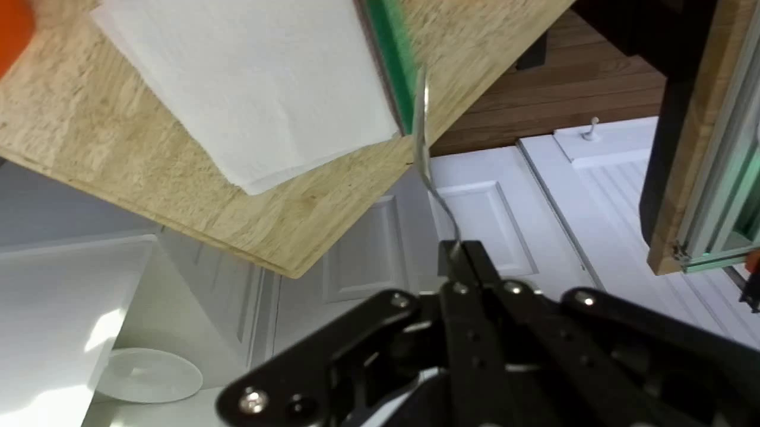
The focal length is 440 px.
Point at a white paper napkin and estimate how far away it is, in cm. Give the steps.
Pixel: (254, 67)
Edges: (164, 104), (359, 22)
Size in the image = √((359 − 164)² + (104 − 22)²) = 212 px
Real size ≈ 15.3 cm
Distance from the camera = focal length × real size ÷ size in the image = 440 × 15.3 ÷ 212 = 31.8 cm
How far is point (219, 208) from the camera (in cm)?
39.1
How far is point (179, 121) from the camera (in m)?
0.333
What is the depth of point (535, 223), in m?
1.202
